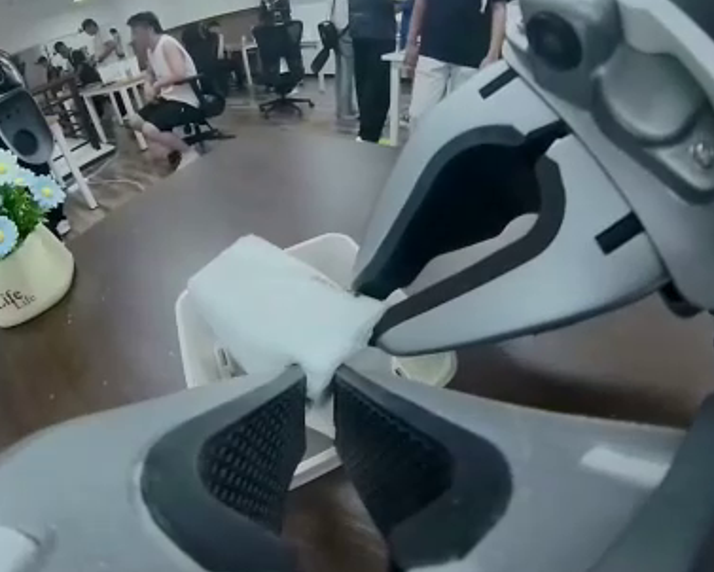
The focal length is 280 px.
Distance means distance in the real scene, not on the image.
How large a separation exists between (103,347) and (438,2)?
1799 mm

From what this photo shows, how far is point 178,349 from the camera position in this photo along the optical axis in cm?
22.0

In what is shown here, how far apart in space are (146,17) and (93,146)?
1.86 metres

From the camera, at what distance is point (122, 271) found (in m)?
0.27

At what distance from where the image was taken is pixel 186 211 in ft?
1.13

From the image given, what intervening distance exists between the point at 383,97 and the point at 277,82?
151.2 cm

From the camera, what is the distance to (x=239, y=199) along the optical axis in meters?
0.36

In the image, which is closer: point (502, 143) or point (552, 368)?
point (502, 143)

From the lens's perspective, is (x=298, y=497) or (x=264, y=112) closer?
(x=298, y=497)

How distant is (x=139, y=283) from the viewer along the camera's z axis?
0.856 feet

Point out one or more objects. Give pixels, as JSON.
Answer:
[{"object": "tissues", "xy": [275, 309]}]

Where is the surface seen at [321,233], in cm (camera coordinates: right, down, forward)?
(-4.0, -5.9, 31.7)

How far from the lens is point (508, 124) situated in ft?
0.27

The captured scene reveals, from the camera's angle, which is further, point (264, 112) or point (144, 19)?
point (264, 112)

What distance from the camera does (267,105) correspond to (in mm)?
2993

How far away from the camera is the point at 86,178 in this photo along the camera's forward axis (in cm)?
192.5

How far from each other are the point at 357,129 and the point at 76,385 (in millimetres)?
2823

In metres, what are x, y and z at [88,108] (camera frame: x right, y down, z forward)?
(-3.279, -2.039, 2.159)
